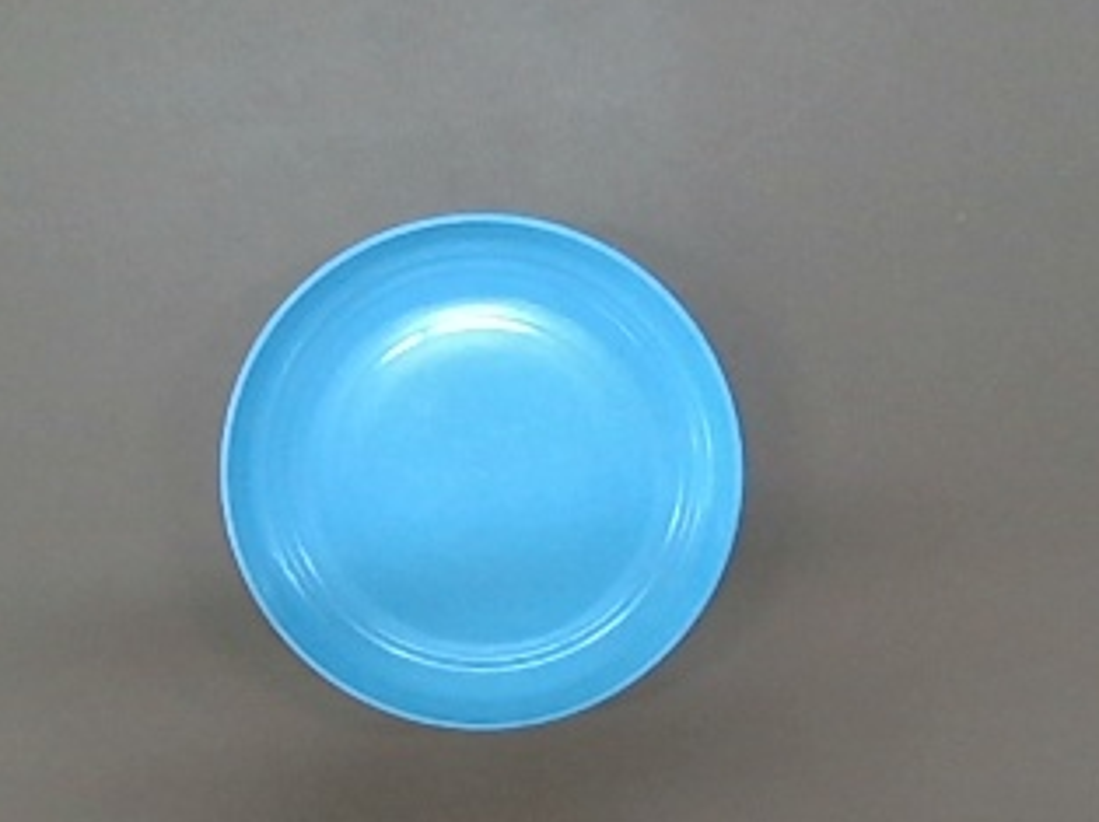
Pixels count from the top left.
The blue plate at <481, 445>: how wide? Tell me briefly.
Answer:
197 mm wide.
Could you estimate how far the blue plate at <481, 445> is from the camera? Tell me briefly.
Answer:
Looks like 532 mm.
